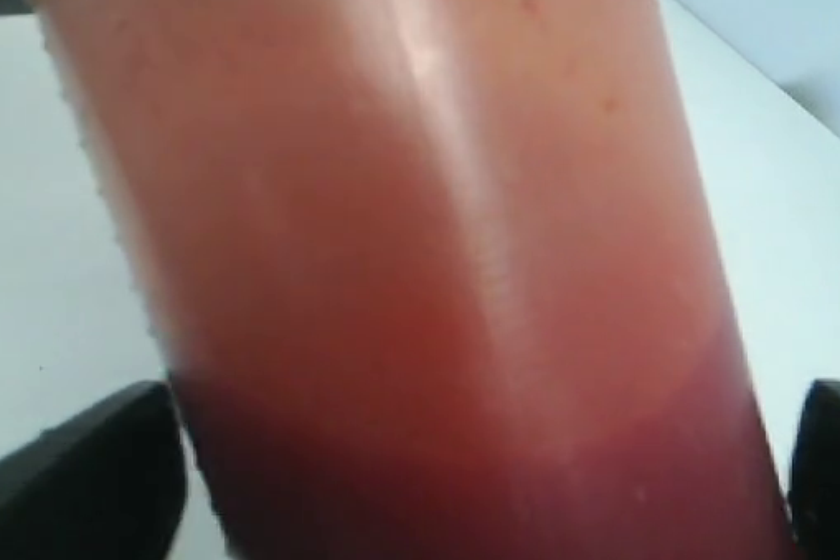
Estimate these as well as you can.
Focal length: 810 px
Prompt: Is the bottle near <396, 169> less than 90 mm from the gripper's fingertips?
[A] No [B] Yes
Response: B

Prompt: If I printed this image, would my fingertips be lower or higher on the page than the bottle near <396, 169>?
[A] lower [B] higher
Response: A

